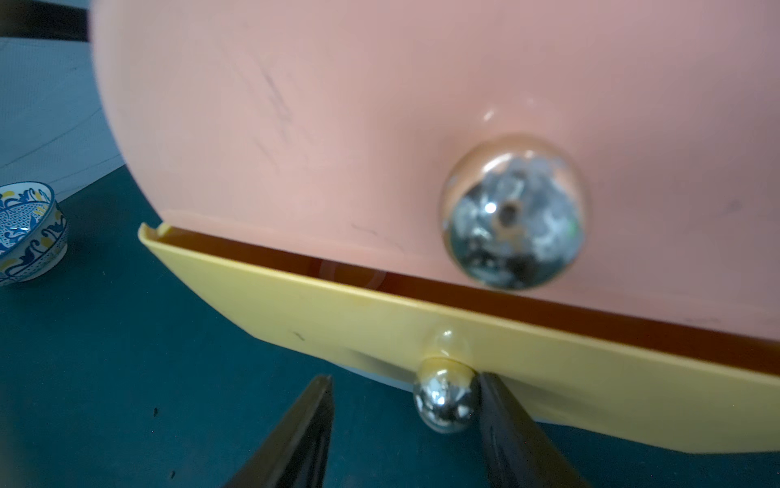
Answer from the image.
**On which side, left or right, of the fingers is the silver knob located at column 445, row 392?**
Right

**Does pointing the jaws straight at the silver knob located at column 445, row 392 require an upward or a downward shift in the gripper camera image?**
Up

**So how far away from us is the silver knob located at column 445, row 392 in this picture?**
About 3.3 inches

